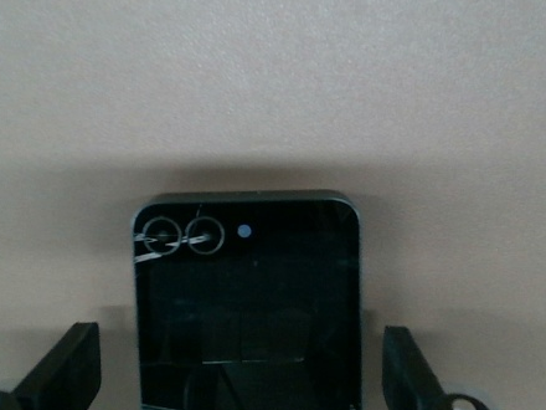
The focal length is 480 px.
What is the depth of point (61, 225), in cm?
16.0
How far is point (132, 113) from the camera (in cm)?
15.7
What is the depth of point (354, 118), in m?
0.157
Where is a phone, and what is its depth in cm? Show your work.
Pixel: (248, 276)
Opposite edges: (138, 320), (360, 317)
Size in pixels = sqrt((360 - 138)^2 + (320 - 317)^2) = 222 px
Real size ≈ 6.8 cm
Distance = focal length * real size / size in pixels = 480 * 6.8 / 222 = 14.7 cm
